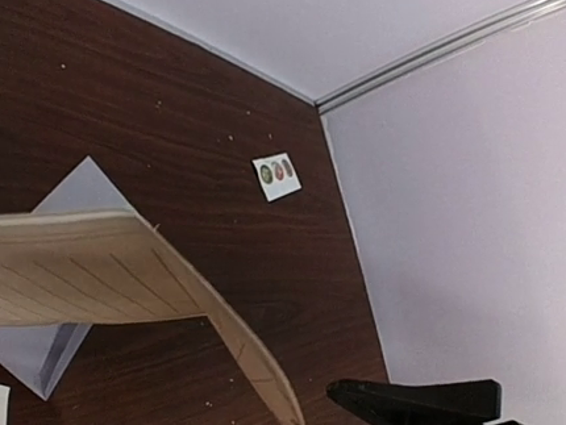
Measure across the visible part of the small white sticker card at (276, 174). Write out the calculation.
Actual size ~ 6.9 cm
Opposite edges: (268, 156), (285, 195)
Size in the image = sqrt((285 - 268)**2 + (195 - 156)**2) = 43 px
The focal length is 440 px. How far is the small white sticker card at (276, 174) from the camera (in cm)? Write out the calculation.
Depth = focal length * actual size / size in the image = 440 * 6.9 / 43 = 70.6 cm
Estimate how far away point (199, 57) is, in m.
0.643
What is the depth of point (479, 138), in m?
0.823
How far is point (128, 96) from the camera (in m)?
0.492
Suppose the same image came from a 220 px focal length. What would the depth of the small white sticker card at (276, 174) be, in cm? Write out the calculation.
Depth = focal length * actual size / size in the image = 220 * 6.9 / 43 = 35.3 cm
